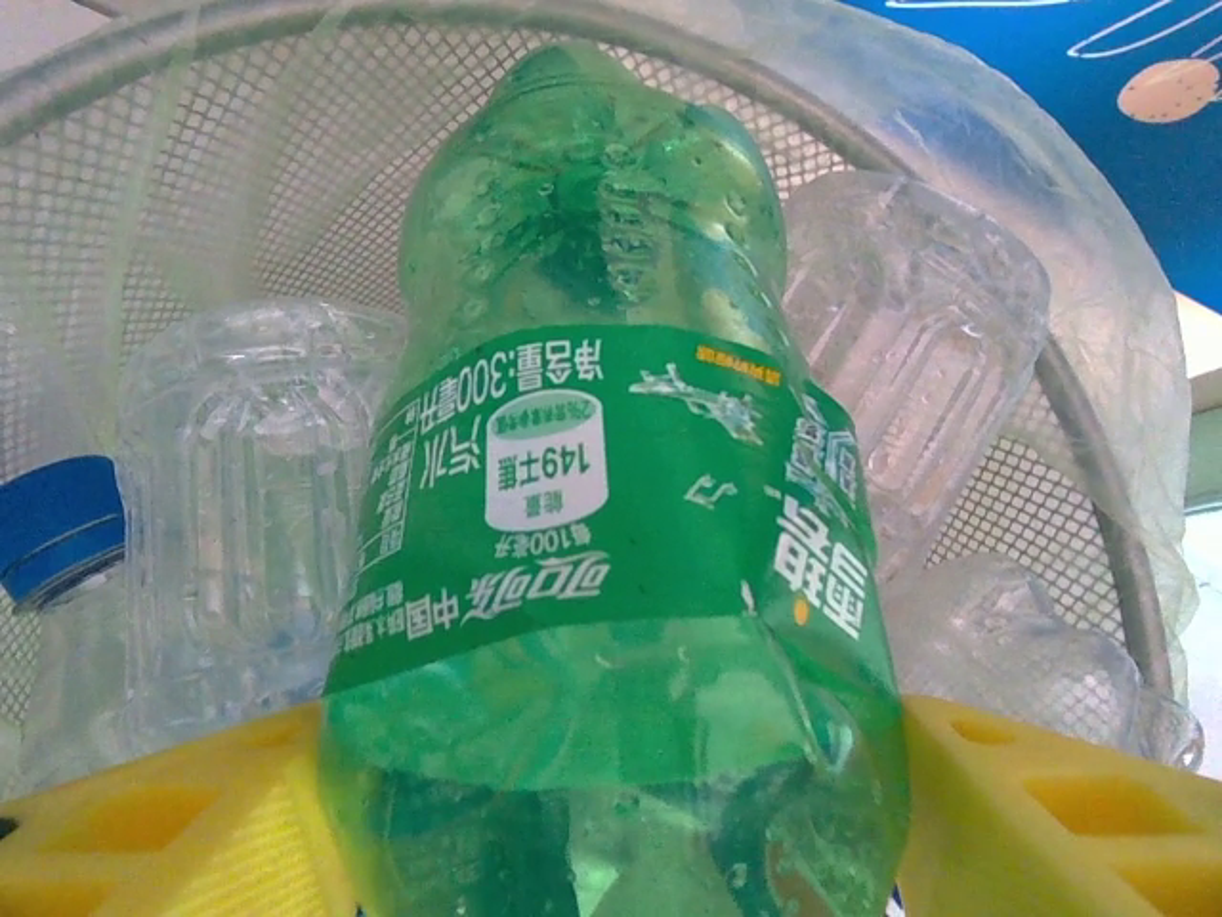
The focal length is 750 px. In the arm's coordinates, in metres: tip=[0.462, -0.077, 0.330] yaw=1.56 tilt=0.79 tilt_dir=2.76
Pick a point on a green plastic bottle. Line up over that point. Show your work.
Green plastic bottle: pixel (611, 497)
Where the gripper would land: (624, 737)
Gap right in the image ≈ -0.011 m
Gap up in the image ≈ 0.024 m
Image right, in the arm's axes = (cos(yaw), sin(yaw)) = (cos(1.56), sin(1.56)) = (0.011, 1.000)
Image up, in the arm's axes = (-sin(yaw), cos(yaw)) = (-1.000, 0.011)
Move = gap right × image right + gap up × image up = -0.011 × (0.011, 1.000) + 0.024 × (-1.000, 0.011) = (-0.024, -0.011) m
Target = tip + move = (0.462, -0.077) + (-0.024, -0.011) = (0.438, -0.088) m
Length of the move = √((-0.024)² + (-0.011)²) = 0.026 m
Already lined up (within 0.02 m)? 0.026 ≥ 0.02, so no
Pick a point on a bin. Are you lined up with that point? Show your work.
Bin: pixel (251, 172)
Where the gripper would land: (624, 737)
Gap right in the image ≈ -0.060 m
Gap up in the image ≈ 0.106 m
Image right, in the arm's axes = (cos(yaw), sin(yaw)) = (cos(1.56), sin(1.56)) = (0.011, 1.000)
Image up, in the arm's axes = (-sin(yaw), cos(yaw)) = (-1.000, 0.011)
Move = gap right × image right + gap up × image up = -0.060 × (0.011, 1.000) + 0.106 × (-1.000, 0.011) = (-0.107, -0.059) m
Target = tip + move = (0.462, -0.077) + (-0.107, -0.059) = (0.355, -0.136) m
Length of the move = √((-0.107)² + (-0.059)²) = 0.122 m
Lined up (within 0.02 m)? 0.122 ≥ 0.02, so no
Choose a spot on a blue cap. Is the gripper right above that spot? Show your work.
Blue cap: pixel (58, 526)
Where the gripper would land: (624, 737)
Gap right in the image ≈ -0.089 m
Gap up in the image ≈ 0.037 m
Image right, in the arm's axes = (cos(yaw), sin(yaw)) = (cos(1.56), sin(1.56)) = (0.011, 1.000)
Image up, in the arm's axes = (-sin(yaw), cos(yaw)) = (-1.000, 0.011)
Move = gap right × image right + gap up × image up = -0.089 × (0.011, 1.000) + 0.037 × (-1.000, 0.011) = (-0.038, -0.089) m
Target = tip + move = (0.462, -0.077) + (-0.038, -0.089) = (0.424, -0.166) m
Length of the move = √((-0.038)² + (-0.089)²) = 0.097 m
Lined up (within 0.02 m)? 0.097 ≥ 0.02, so no
